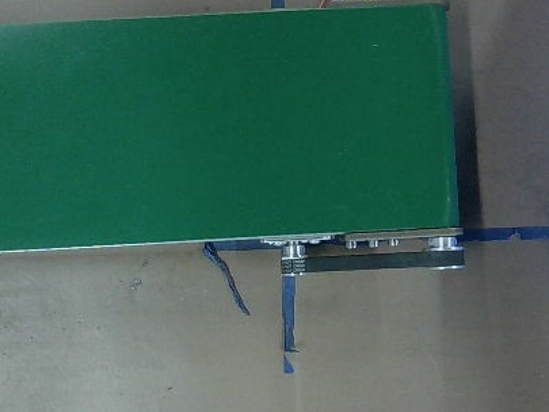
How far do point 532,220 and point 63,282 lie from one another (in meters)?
0.366

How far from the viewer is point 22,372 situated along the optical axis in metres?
0.473

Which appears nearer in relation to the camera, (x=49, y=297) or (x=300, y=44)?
(x=300, y=44)

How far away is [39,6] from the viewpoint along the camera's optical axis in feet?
1.618

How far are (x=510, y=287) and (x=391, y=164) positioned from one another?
15.6cm

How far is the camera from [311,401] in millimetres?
479

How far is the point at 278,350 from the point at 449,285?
14.2 centimetres

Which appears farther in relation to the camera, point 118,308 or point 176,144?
point 118,308

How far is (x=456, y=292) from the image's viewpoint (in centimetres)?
48.9

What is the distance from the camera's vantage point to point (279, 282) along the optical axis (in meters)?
0.485

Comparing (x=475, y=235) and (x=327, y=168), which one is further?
(x=475, y=235)

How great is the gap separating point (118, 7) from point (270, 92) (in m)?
0.158

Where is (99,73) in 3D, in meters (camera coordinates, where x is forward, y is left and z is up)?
(0.420, 0.115, 0.087)

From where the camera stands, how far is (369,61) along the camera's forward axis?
1.402 feet

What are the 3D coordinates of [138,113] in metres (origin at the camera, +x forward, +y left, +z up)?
(0.419, 0.089, 0.061)

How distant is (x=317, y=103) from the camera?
424 millimetres

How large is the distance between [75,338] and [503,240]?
340 millimetres

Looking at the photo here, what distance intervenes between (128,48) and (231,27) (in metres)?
0.069

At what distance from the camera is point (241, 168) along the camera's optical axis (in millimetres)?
418

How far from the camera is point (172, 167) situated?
0.417m

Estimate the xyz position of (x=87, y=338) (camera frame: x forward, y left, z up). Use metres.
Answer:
(0.476, 0.144, -0.101)
